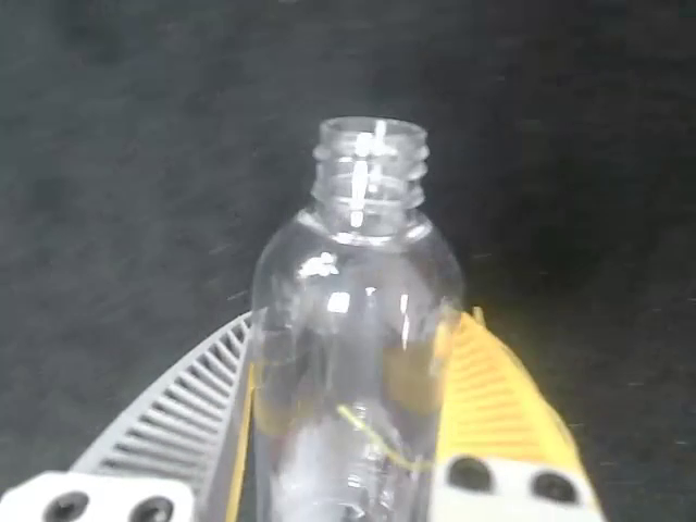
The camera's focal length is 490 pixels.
The estimated depth of pixel column 51, row 148 from the camera is 4.5 in.
Pixel column 95, row 178 and pixel column 51, row 148 sit about 0.4 in from each other.
The camera is separated from pixel column 634, row 358 by 5.1 in.
The real-world distance between pixel column 207, row 464 and pixel column 196, row 260 is approximately 2.1 in.
